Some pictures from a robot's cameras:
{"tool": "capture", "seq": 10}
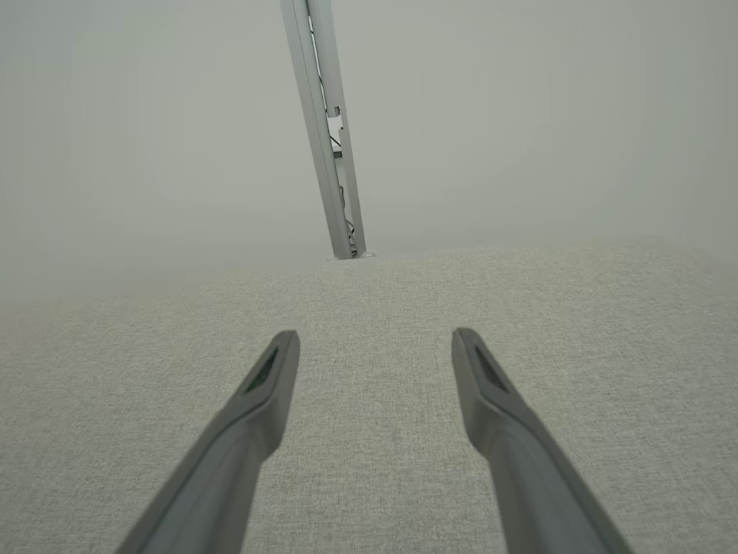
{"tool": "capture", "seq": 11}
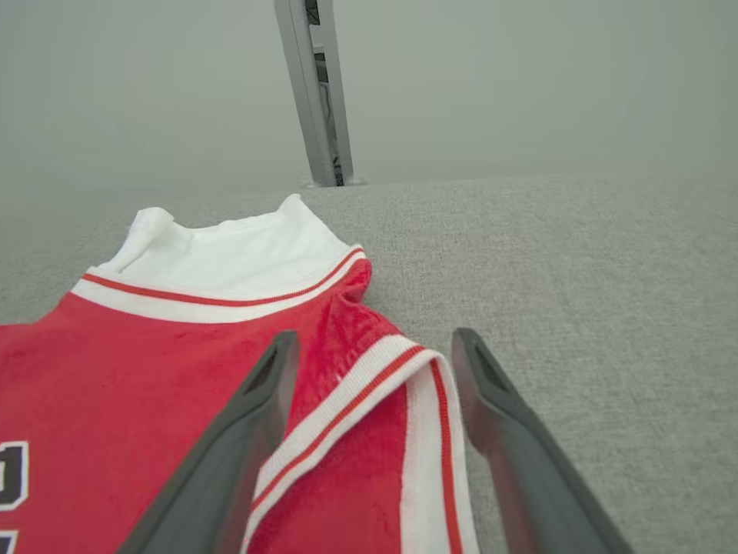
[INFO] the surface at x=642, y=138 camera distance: 19.9 inches.
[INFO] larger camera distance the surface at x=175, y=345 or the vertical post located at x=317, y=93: The vertical post located at x=317, y=93.
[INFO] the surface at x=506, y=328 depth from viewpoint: 6.7 inches.
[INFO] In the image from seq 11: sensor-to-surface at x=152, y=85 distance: 19.1 inches.
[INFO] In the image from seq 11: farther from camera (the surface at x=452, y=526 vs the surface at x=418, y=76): The surface at x=418, y=76.
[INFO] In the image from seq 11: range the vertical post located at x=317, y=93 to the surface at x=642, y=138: 17.5 inches.
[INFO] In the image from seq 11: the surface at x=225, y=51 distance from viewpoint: 18.0 inches.
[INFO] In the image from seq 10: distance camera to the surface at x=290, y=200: 26.2 inches.
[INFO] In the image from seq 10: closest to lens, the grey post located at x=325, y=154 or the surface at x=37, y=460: The surface at x=37, y=460.
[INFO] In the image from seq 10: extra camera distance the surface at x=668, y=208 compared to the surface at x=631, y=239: 9.3 inches.
